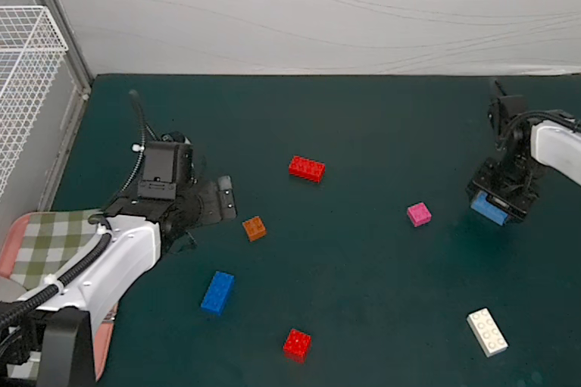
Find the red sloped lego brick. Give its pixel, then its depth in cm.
(311, 170), 106.8 cm
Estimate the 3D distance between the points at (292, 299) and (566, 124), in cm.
50.0
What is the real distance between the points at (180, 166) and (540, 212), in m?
0.585
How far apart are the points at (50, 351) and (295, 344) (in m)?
0.450
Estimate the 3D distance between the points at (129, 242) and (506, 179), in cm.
57.4
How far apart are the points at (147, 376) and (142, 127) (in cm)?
37.0
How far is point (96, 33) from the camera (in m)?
1.172
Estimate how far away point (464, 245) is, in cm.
103.7
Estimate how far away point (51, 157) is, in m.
1.152
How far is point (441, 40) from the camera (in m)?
1.205
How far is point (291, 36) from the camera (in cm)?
118.3
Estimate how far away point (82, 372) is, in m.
0.447
